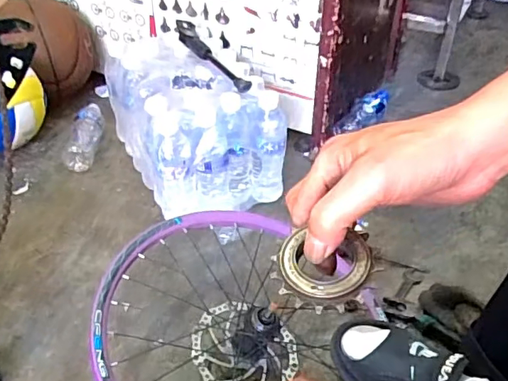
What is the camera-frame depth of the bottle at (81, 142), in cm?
111.8
